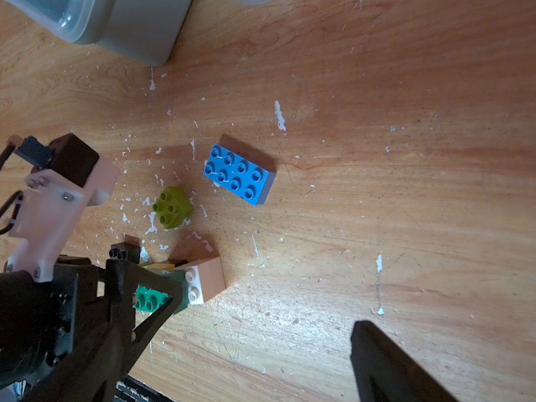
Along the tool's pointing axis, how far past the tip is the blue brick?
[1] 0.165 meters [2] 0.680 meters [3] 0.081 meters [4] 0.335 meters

[1]

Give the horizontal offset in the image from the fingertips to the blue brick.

0.008 meters to the left

